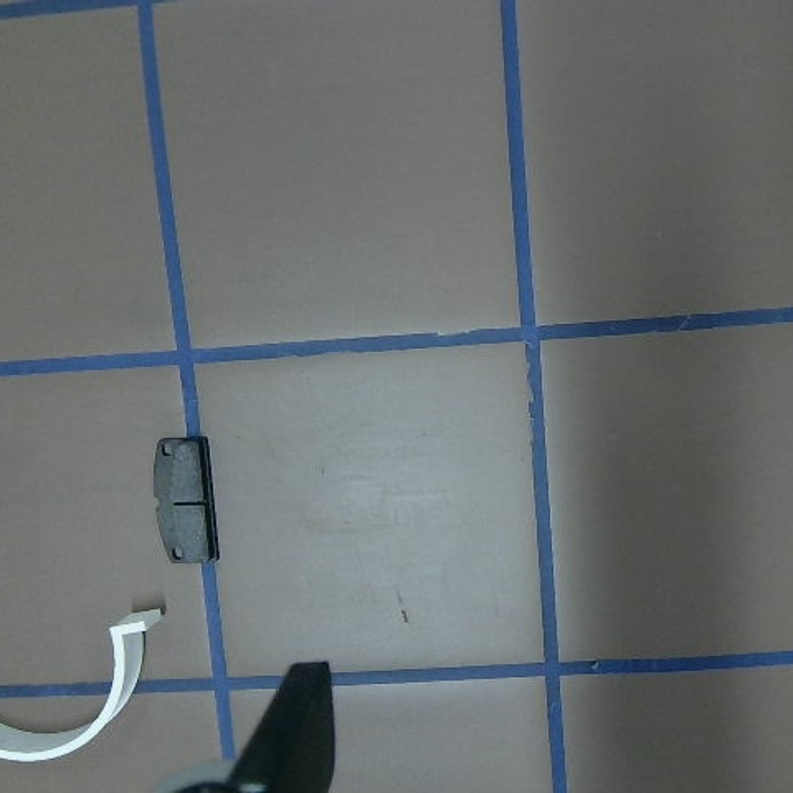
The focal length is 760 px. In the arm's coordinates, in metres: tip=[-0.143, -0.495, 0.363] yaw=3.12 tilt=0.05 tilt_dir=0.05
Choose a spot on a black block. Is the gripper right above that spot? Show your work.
Black block: pixel (187, 498)
Going straight down, the gripper lands at: (545, 424)
Error right in the picture ≈ -0.249 m
Error up in the picture ≈ -0.050 m
Picture right, in the arm's axes = (cos(yaw), sin(yaw)) = (cos(3.12), sin(3.12)) = (-1.000, 0.022)
Picture up, in the arm's axes = (-sin(yaw), cos(yaw)) = (-0.022, -1.000)
Move = error right × picture right + error up × picture up = -0.249 × (-1.000, 0.022) + (-0.050) × (-0.022, -1.000) = (0.250, 0.045) m
New position = tip + move = (-0.143, -0.495) + (0.250, 0.045) = (0.107, -0.450) m
Length of the move = √(0.250² + 0.045²) = 0.254 m
Lined up (within 0.02 m)? 0.254 ≥ 0.02, so no
